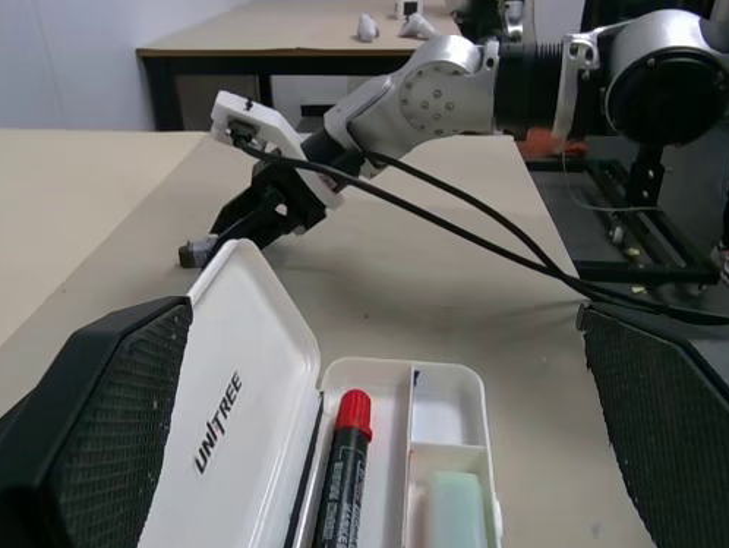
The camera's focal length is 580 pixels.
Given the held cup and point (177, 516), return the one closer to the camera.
not in view
I'd like to know the distance between point (720, 476) and point (621, 54). Answer in cm. Round it. Just the number.
32
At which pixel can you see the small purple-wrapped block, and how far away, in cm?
no small purple-wrapped block in this image
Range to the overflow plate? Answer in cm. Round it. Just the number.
not visible
How much distance lies between point (451, 302) and the red marker at (340, 503), point to point? Answer in cm. Round it. Just the number.
19
